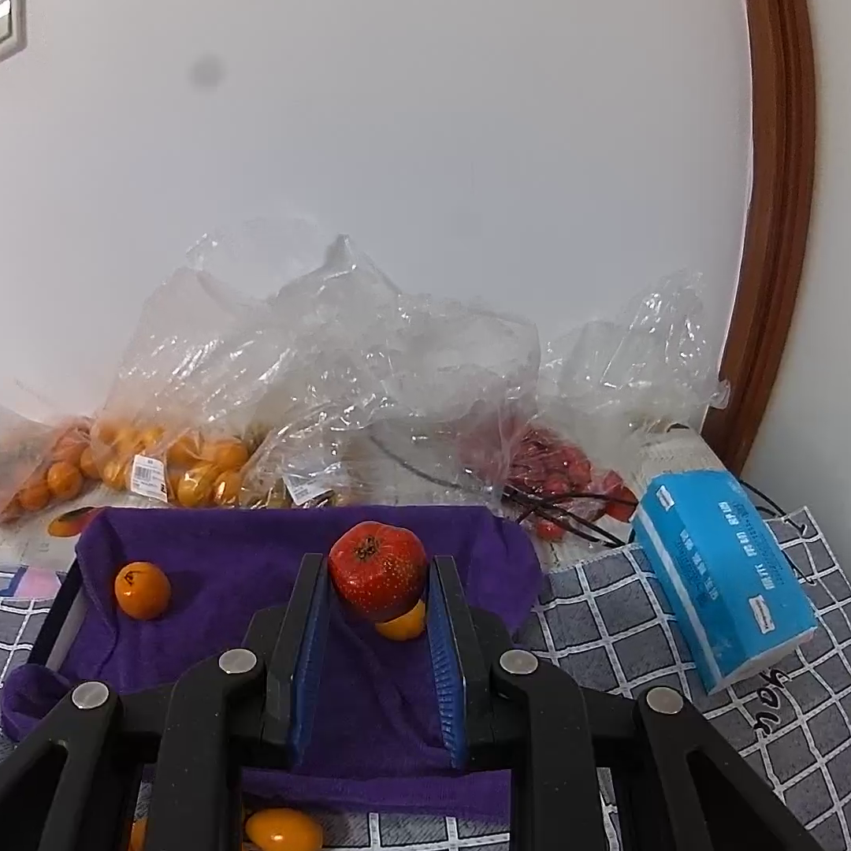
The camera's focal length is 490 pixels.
I'm about to grab the red fruit. How wide is it? Measure in m.
0.025m
Could you check which is nearer to the camera, the red fruit or the small orange?
the red fruit
Find the real distance, not the image one, between the small orange at x=143, y=590 and the red fruit at x=377, y=570. Measure in m.
0.266m
